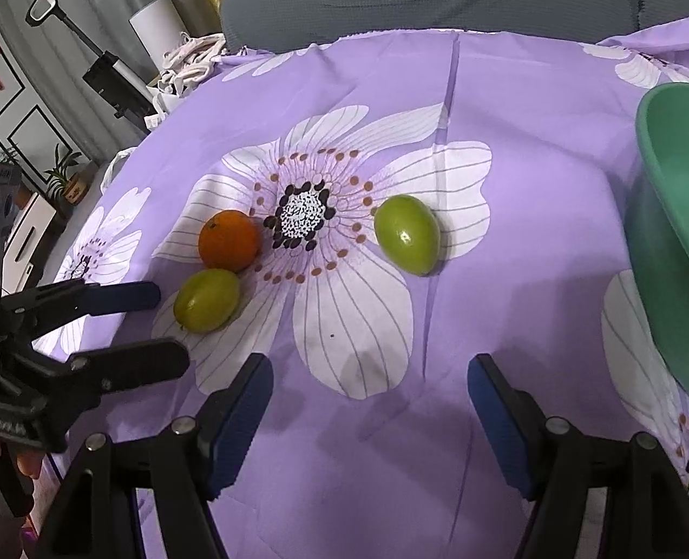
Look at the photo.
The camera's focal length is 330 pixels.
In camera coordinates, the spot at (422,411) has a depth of 136 mm.
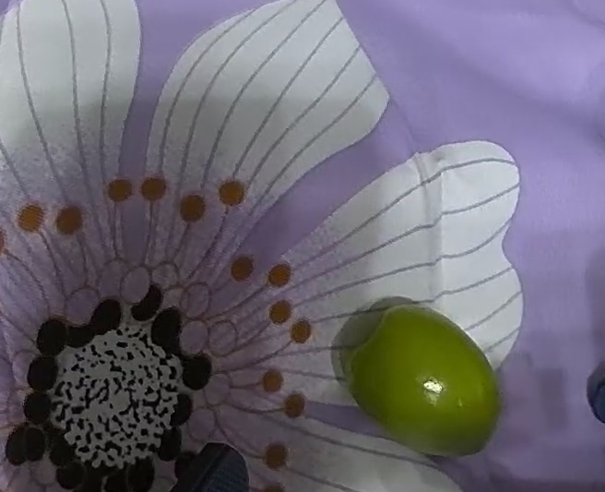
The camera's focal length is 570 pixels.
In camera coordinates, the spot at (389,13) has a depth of 203 mm.
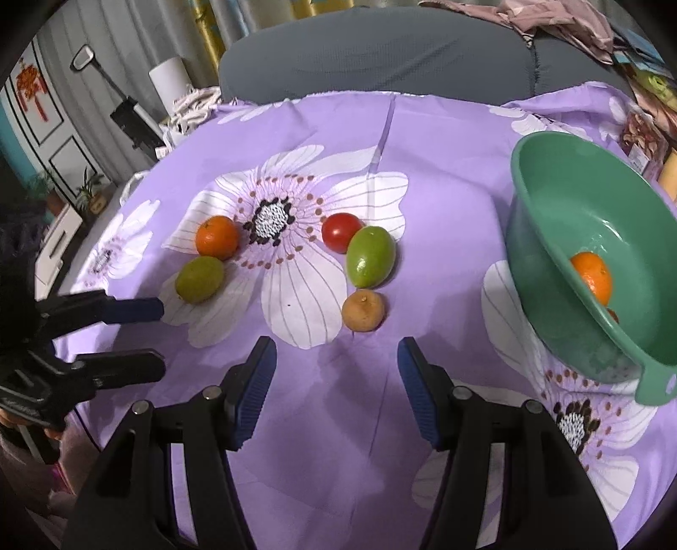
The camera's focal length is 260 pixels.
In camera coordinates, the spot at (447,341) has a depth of 130 mm.
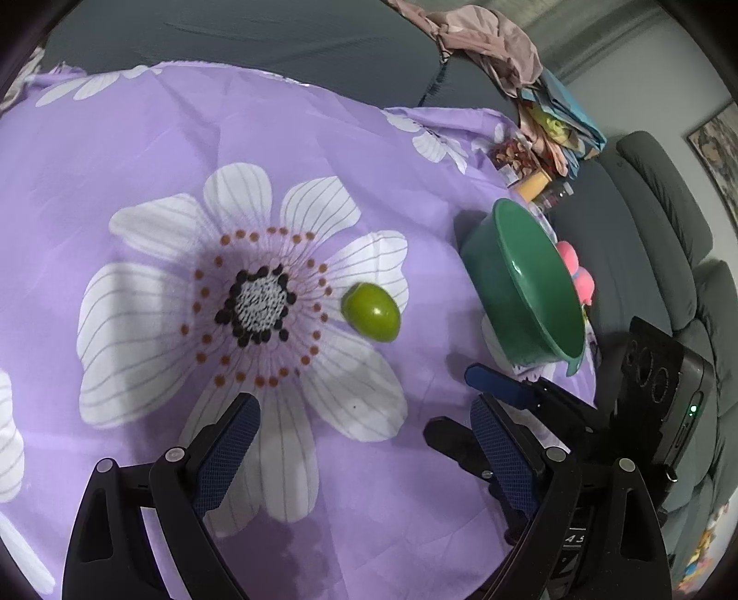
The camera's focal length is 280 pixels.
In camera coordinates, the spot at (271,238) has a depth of 161 mm.
